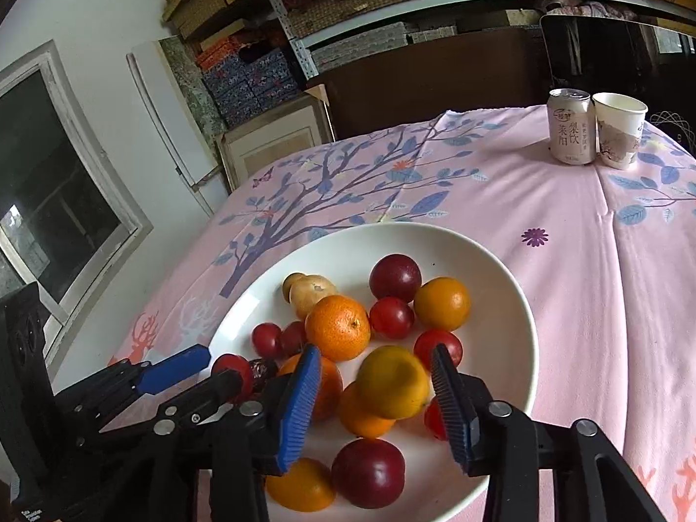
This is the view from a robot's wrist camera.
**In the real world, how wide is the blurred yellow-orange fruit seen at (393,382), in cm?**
approximately 3.8 centimeters

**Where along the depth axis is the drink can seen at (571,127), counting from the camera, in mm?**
approximately 275 millimeters

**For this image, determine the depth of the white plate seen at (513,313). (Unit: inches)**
approximately 6.9 inches

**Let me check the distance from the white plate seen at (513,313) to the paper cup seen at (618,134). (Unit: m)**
approximately 0.280 meters

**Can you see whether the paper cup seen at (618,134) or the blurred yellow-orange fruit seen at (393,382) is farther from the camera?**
the paper cup

